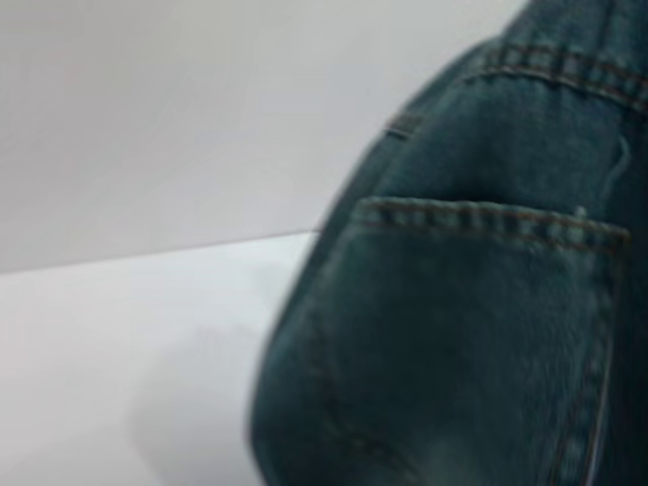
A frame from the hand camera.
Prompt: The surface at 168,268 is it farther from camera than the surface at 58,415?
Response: yes

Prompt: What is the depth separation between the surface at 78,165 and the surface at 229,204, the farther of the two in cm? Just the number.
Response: 14

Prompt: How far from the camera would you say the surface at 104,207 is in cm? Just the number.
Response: 40

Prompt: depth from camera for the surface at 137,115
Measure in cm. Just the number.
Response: 38

